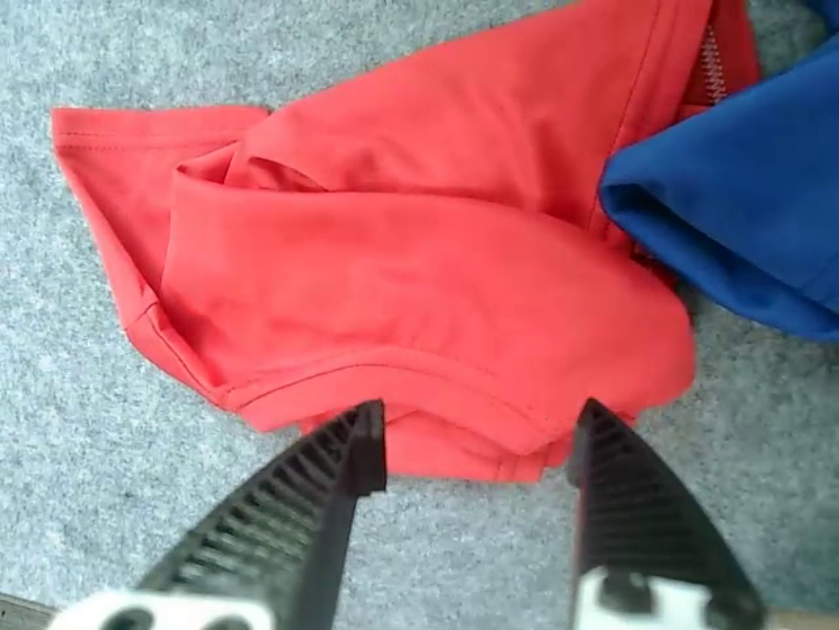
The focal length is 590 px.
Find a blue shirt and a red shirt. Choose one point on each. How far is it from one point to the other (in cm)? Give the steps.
Blue shirt: pixel (747, 183), depth ≈ 17.5 cm
Red shirt: pixel (433, 261), depth ≈ 21.8 cm
Offset in the image plane ≈ 9.3 cm
Depth offset = 21.8 − 17.5 = 4.3 cm
Distance = √(offset in the image plane² + depth offset²) = √(9.3² + 4.3²) = 10.2 cm
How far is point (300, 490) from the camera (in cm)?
10.1
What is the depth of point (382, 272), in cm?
22.5
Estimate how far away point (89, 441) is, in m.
0.300
